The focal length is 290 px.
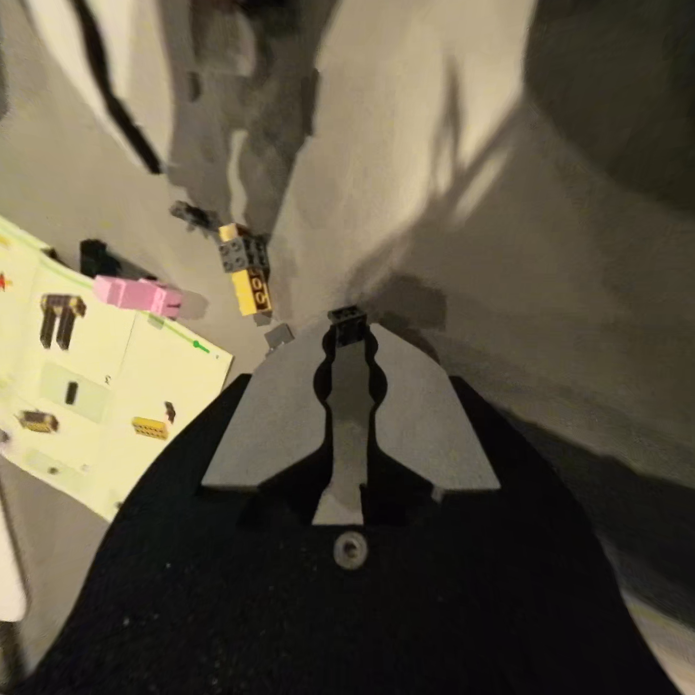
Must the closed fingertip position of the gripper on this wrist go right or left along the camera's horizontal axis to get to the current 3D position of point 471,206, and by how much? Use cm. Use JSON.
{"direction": "right", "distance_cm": 5.8}

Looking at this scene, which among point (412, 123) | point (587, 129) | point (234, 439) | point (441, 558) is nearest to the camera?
point (441, 558)

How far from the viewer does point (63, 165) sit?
0.224 metres

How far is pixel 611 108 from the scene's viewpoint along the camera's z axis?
0.119 meters

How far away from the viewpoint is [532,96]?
0.418 ft

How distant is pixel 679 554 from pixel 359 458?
139 mm

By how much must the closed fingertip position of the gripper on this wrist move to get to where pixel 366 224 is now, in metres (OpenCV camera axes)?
(0.010, -0.056, 0.010)

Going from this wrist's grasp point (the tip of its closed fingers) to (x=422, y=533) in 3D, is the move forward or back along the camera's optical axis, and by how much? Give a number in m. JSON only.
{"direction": "back", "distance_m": 0.092}

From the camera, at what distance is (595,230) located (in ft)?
0.404

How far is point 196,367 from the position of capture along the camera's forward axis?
19.4 centimetres

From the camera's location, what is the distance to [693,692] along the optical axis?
0.399 ft

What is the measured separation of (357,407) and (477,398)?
83 mm

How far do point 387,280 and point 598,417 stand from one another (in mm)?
113

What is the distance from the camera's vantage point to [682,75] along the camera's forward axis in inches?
4.40

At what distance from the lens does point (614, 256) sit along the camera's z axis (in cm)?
12.2

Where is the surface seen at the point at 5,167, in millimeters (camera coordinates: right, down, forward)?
(-289, -152, 247)

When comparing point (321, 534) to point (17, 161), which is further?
point (17, 161)

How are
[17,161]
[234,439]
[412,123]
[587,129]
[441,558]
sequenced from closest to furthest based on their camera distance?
1. [441,558]
2. [234,439]
3. [587,129]
4. [412,123]
5. [17,161]

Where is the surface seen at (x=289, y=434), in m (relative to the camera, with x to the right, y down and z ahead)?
(-0.015, 0.022, 0.075)

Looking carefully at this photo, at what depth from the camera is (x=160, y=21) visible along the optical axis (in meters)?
0.088

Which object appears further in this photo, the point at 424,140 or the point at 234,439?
the point at 424,140

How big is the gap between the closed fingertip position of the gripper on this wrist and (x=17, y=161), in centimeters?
32.4

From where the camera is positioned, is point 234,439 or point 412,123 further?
point 412,123

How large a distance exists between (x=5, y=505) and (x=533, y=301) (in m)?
0.474

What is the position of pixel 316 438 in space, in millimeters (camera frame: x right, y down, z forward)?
(-8, 23, 74)

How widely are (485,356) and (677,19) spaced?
14.5cm

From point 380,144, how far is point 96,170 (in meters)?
0.213
